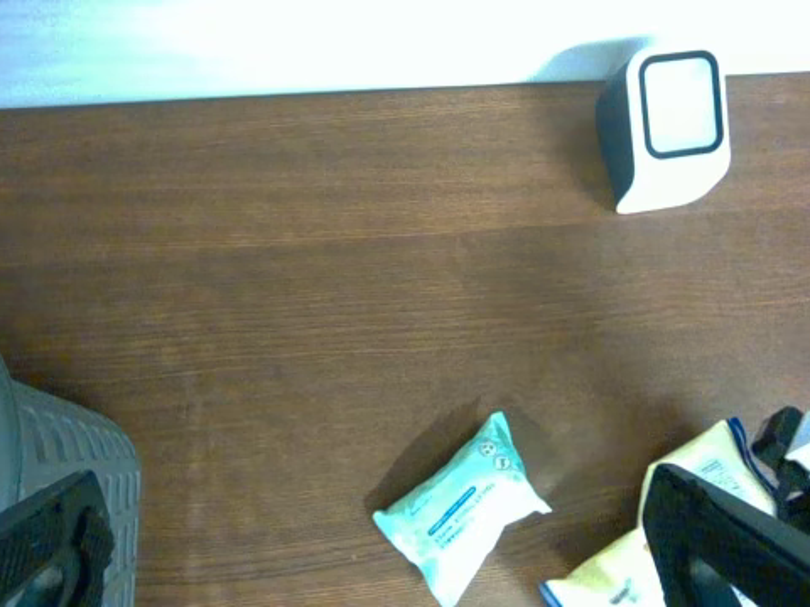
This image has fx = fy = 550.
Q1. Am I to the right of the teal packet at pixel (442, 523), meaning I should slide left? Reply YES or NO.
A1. NO

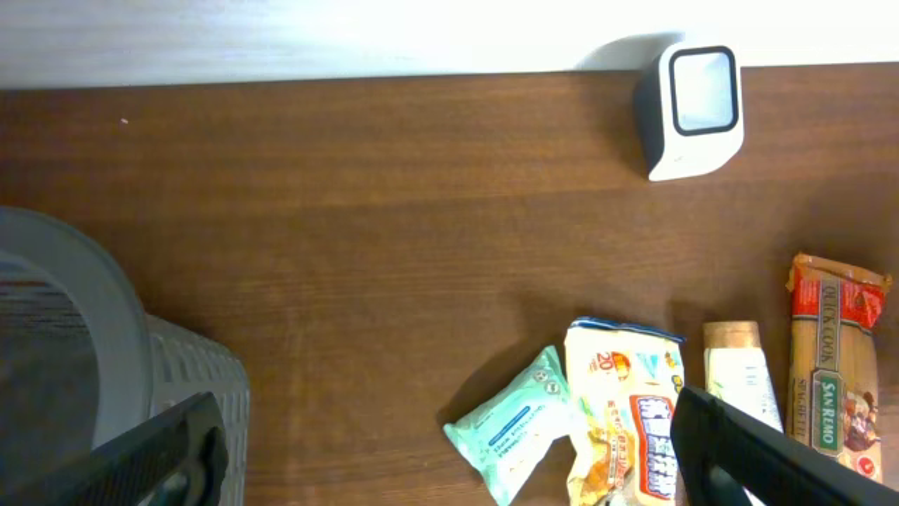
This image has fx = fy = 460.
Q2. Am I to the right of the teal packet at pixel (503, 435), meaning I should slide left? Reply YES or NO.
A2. NO

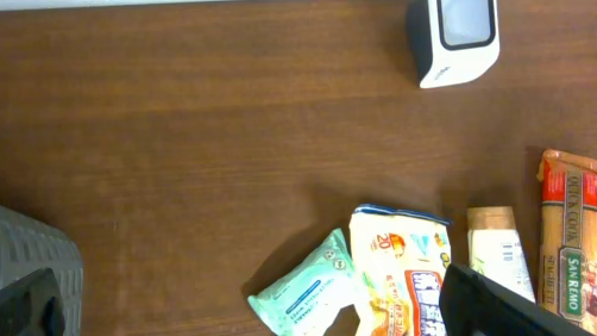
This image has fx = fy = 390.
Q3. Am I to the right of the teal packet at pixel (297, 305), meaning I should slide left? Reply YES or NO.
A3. NO

